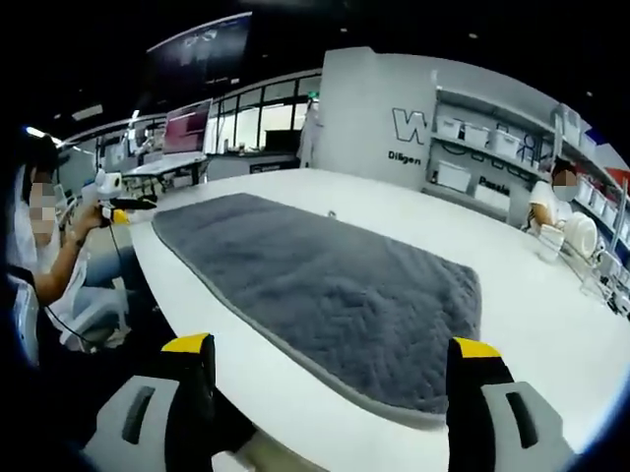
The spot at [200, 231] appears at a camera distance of 0.37 meters.
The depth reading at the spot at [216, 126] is 4.80 meters.
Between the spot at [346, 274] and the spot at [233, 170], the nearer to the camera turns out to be the spot at [346, 274].
